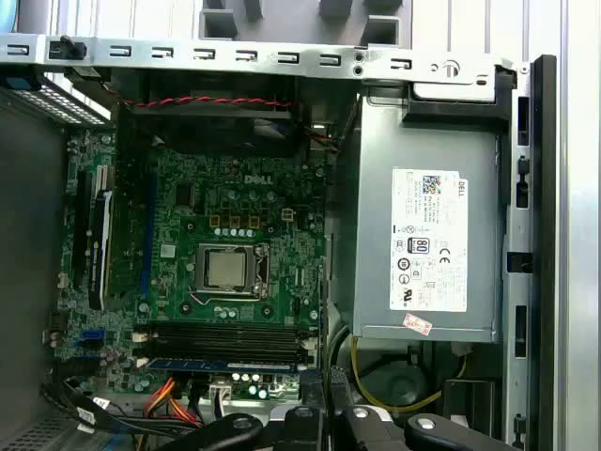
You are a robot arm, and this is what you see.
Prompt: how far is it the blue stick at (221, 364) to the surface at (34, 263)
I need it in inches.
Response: Roughly 7.2 in.

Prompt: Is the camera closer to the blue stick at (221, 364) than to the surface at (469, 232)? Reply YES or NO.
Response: NO.

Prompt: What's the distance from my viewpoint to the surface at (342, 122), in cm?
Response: Roughly 28.4 cm.

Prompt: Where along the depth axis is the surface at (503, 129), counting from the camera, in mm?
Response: Roughly 204 mm.

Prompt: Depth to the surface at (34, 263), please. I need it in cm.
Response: Roughly 31.5 cm.

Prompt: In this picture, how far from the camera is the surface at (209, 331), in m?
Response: Roughly 0.337 m.

